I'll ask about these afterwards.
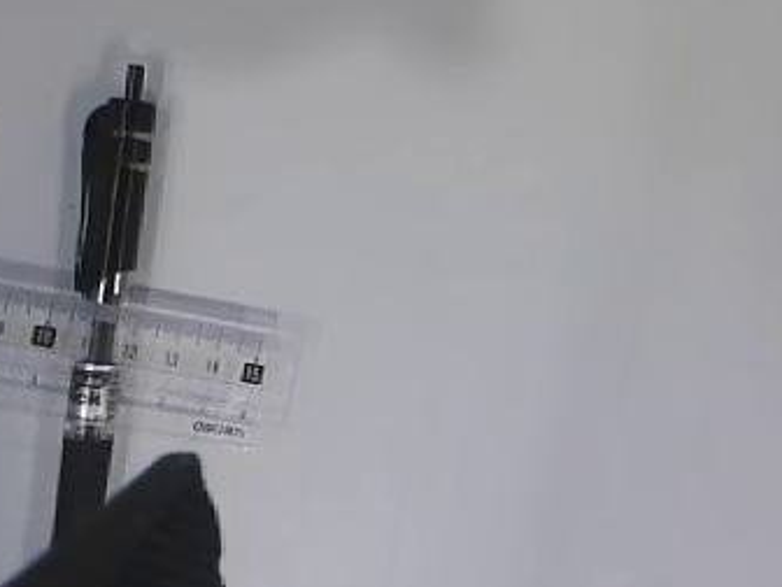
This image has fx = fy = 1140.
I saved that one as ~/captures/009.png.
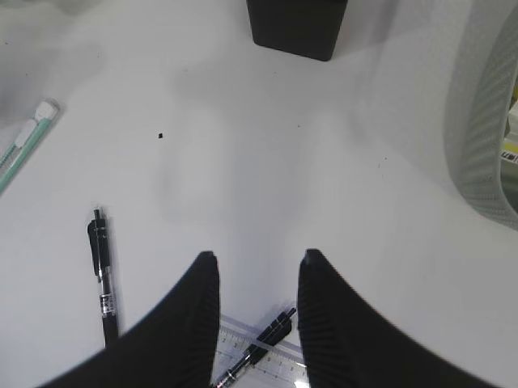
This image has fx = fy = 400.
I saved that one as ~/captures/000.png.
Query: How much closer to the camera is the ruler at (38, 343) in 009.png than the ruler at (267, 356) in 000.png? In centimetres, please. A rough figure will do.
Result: 6 cm
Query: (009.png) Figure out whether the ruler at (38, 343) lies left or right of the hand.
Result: left
